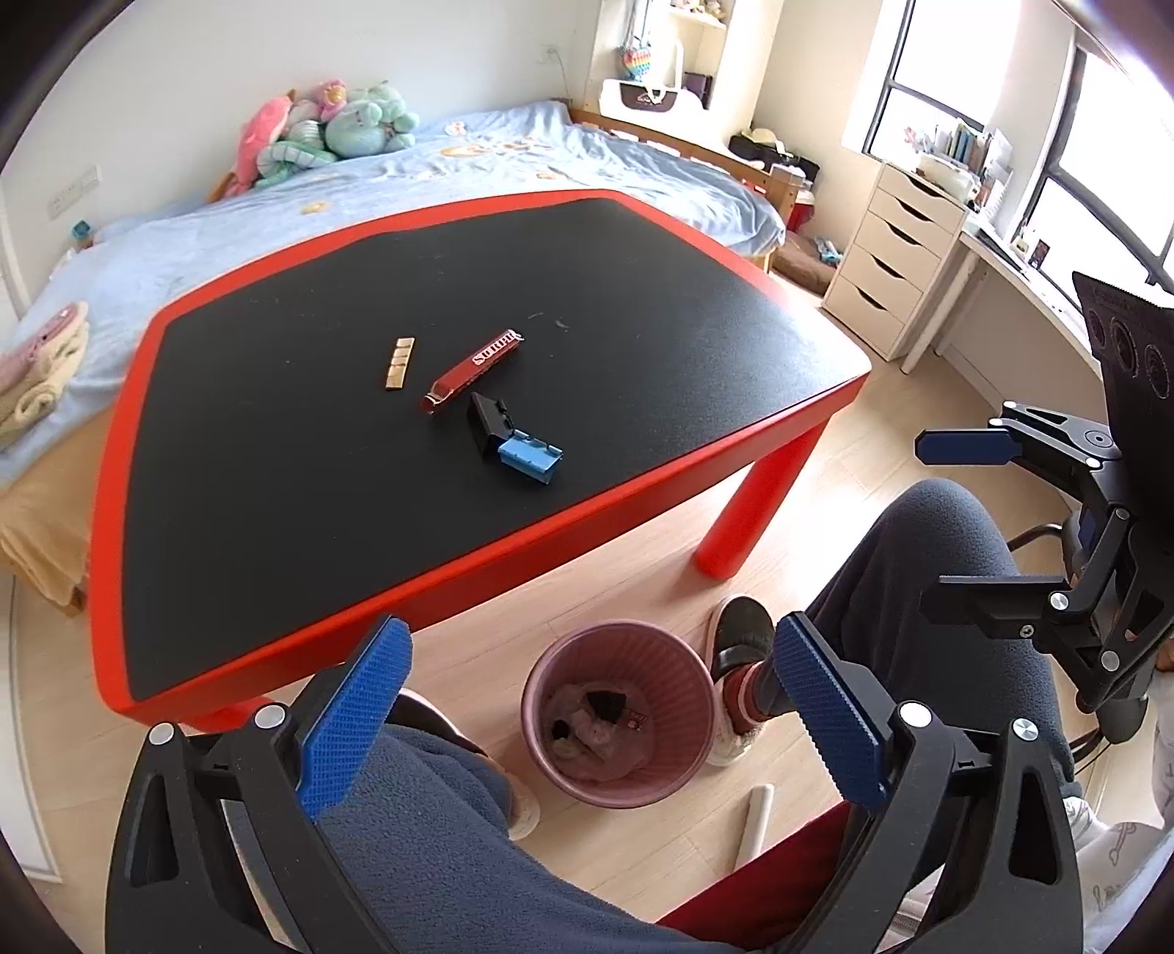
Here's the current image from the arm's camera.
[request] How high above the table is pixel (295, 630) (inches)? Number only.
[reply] 0.0
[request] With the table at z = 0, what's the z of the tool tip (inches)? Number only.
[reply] 3.2
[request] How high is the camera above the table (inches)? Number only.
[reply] 8.2
